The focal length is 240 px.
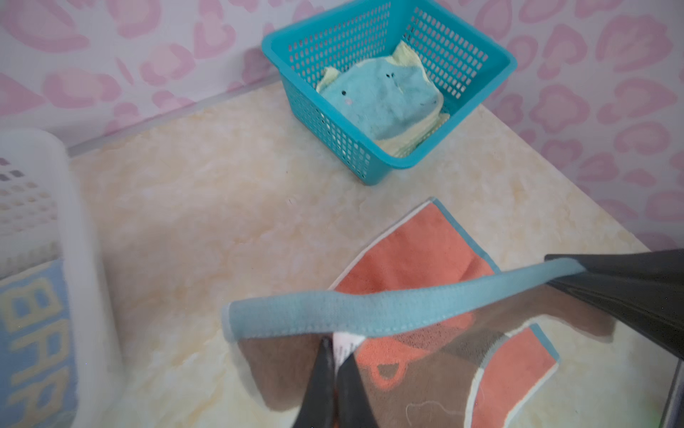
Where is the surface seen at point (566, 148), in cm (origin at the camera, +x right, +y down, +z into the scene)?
(47.4, -12.4, 48.7)

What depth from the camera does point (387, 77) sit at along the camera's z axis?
47.6 cm

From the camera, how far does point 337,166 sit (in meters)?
0.384

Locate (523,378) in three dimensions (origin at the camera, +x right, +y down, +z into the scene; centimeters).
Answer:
(23.1, 18.7, 29.0)

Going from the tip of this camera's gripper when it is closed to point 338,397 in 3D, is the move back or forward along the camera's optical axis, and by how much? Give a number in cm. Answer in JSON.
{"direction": "back", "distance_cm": 2.8}

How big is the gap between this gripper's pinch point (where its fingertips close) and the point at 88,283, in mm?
196

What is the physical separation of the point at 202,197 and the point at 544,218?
0.540m

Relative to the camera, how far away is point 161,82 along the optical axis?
1.189 feet

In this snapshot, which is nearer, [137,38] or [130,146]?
[137,38]

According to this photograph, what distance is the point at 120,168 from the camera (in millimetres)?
327

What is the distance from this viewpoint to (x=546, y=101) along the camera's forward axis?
478mm

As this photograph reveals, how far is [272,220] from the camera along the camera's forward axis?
1.079 feet

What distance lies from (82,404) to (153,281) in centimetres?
14.4

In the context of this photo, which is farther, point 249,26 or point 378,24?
point 378,24

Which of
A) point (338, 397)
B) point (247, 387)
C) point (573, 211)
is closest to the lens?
point (338, 397)

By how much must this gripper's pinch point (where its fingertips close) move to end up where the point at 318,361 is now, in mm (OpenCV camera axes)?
(-4, -6, -16)

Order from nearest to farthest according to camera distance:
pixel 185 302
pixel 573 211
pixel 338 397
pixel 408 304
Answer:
pixel 338 397 → pixel 408 304 → pixel 185 302 → pixel 573 211

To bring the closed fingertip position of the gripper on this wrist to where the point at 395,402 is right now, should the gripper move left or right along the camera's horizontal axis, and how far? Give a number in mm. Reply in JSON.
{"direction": "right", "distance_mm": 67}

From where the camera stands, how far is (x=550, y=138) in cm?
50.1

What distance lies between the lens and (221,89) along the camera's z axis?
430mm

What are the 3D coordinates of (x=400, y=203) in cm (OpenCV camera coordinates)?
(10.3, -1.4, 37.3)

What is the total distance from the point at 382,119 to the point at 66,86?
17.32 inches

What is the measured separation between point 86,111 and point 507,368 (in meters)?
0.636

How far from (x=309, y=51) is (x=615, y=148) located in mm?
568

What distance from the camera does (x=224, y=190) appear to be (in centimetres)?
33.7

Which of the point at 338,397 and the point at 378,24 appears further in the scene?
the point at 378,24

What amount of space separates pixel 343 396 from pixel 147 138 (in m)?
0.427
